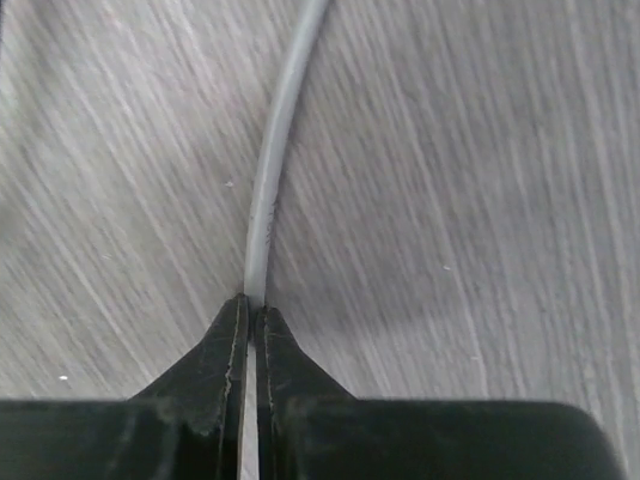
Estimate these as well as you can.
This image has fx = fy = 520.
Please compute the straight-line distance between the surface at (128, 279) and the surface at (414, 267). Give it in centimeters. Format: JSON
Answer:
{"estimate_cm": 8.1}
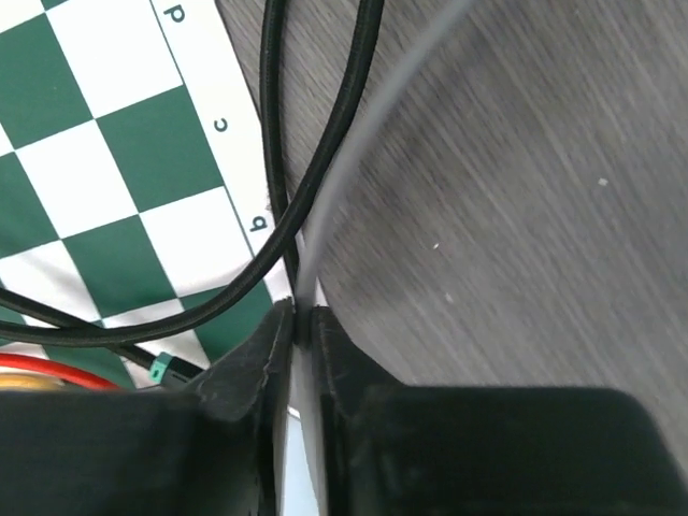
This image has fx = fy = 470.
Please compute the straight-line distance between the surface at (547, 338) and the surface at (161, 80). Give it in centimeters. Format: JSON
Answer:
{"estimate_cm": 16.9}
